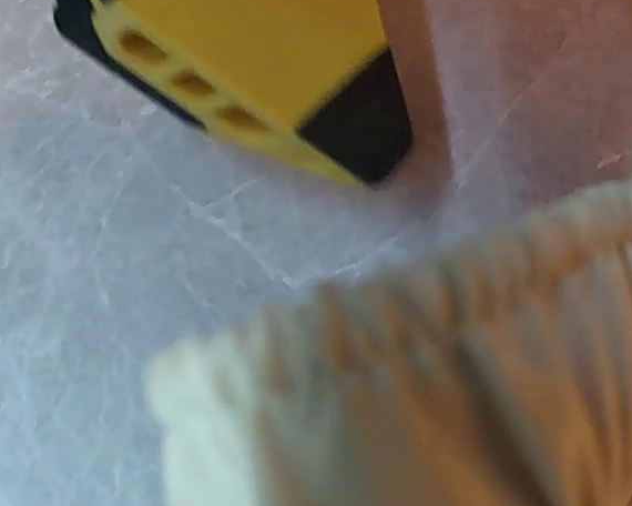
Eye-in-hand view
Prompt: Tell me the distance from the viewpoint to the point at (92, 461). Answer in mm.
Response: 145 millimetres

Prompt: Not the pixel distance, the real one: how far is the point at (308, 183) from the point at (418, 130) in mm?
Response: 33 millimetres

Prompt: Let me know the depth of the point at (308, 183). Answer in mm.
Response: 176 millimetres

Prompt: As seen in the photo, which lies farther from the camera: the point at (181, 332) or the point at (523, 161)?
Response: The point at (523, 161)

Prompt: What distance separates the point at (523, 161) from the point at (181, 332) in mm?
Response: 99 millimetres

